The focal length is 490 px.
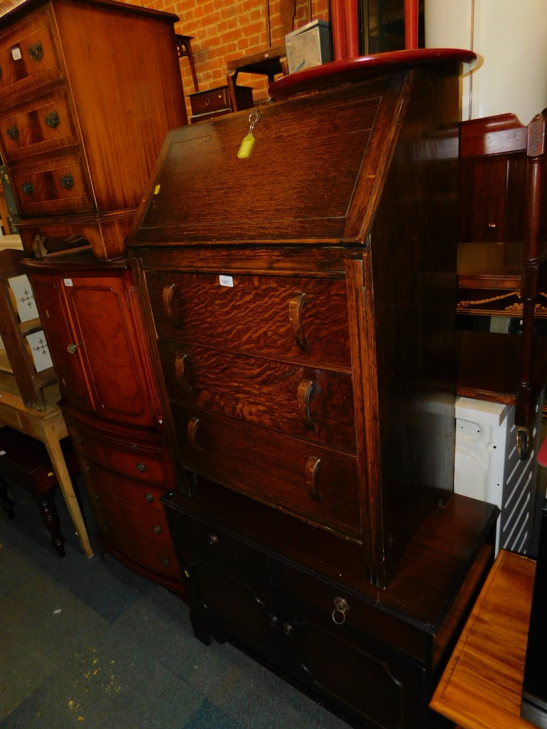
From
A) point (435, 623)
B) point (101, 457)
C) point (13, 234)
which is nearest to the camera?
point (435, 623)

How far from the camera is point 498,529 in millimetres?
1521

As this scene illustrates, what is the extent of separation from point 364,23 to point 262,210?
3.25 ft

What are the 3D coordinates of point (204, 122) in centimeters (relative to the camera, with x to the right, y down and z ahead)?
(-18, -62, 127)

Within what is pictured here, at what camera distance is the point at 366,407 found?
1.00 metres

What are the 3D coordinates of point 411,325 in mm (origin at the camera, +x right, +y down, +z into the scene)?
(300, -85, 1069)

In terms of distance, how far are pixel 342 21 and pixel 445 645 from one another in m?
1.63

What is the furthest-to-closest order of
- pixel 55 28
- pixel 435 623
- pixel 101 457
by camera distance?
pixel 101 457 > pixel 55 28 > pixel 435 623

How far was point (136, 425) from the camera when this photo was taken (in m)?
1.86

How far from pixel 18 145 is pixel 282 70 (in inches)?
50.6

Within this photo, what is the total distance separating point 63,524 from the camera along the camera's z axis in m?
2.77

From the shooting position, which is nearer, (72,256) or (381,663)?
(381,663)

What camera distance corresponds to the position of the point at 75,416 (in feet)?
6.75

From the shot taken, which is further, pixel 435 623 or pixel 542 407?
pixel 542 407

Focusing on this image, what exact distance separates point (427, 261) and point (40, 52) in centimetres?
133

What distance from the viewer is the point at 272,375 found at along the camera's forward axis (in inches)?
46.1

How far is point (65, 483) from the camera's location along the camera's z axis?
7.73 ft

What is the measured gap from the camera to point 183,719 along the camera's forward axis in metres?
1.66

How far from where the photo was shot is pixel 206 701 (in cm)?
172

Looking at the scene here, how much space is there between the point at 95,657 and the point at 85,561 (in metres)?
0.60

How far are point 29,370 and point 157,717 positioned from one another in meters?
1.48

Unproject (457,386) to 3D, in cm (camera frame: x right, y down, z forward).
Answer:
(52, 6, 138)
